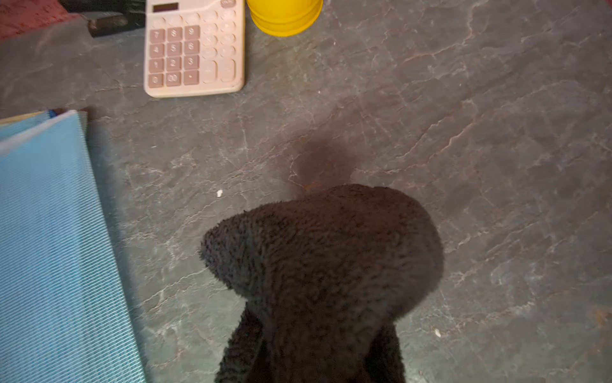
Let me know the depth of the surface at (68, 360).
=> 20.6 centimeters
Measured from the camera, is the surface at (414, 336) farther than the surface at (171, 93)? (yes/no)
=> no
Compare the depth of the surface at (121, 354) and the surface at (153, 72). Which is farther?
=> the surface at (153, 72)
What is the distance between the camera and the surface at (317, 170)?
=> 22.4 centimeters
